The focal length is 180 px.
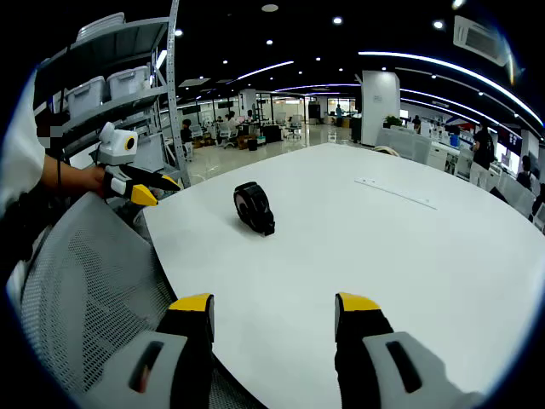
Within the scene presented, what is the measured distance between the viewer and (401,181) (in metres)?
0.538

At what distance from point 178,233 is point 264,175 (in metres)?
0.371

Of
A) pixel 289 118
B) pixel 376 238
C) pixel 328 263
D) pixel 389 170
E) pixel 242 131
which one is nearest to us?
pixel 328 263

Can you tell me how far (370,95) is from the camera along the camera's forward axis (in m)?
3.823

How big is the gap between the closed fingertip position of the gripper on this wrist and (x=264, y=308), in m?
0.110

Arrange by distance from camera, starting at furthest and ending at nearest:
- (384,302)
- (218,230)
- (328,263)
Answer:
1. (218,230)
2. (328,263)
3. (384,302)

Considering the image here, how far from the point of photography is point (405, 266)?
23.7cm

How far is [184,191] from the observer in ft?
1.915

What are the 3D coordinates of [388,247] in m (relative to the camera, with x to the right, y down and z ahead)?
(0.209, 0.067, 0.281)

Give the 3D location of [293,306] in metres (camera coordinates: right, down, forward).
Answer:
(0.024, 0.124, 0.212)

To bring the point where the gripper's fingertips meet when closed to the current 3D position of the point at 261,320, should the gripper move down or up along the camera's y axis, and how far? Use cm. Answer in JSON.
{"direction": "down", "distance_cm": 7.5}

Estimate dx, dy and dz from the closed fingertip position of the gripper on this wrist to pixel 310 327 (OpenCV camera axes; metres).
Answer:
(0.038, 0.079, 0.057)

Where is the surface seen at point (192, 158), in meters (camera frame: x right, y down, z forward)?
(-2.136, -1.362, 4.160)

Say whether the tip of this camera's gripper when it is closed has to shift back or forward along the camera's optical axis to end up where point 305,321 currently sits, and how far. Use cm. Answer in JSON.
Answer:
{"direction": "forward", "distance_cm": 6.5}

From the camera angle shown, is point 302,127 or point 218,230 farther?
point 302,127

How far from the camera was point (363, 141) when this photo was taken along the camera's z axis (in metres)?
4.491

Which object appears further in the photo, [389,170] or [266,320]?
[389,170]

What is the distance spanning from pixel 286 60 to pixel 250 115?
2.049 m

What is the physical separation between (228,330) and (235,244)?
0.167 m

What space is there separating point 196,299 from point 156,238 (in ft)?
1.154

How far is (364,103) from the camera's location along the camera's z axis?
4.008 metres

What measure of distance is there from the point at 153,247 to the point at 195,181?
266.3 centimetres

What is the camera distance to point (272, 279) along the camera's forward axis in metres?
0.253

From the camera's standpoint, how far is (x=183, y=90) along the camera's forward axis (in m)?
4.226

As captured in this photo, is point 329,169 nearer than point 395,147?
Yes

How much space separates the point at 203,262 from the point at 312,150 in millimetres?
870

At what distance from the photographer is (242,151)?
13.750ft
